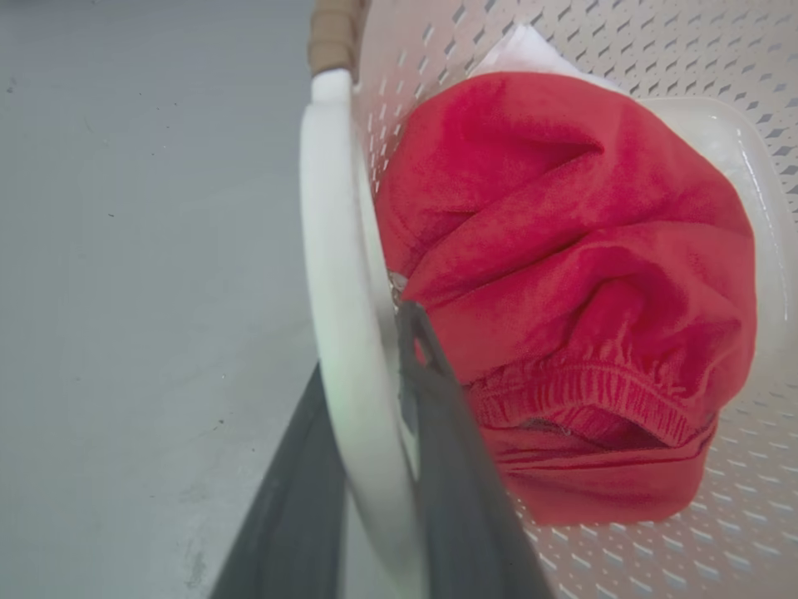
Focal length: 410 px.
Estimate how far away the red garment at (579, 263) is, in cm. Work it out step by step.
Actual size ≈ 20.9 cm
Edges: (477, 77), (699, 479)
Size in pixels = √((699 − 477)² + (479 − 77)²) = 459 px
Depth = focal length × actual size ÷ size in pixels = 410 × 20.9 ÷ 459 = 18.7 cm
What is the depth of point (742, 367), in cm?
17.2
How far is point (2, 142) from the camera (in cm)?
25.7
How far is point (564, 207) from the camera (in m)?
0.168
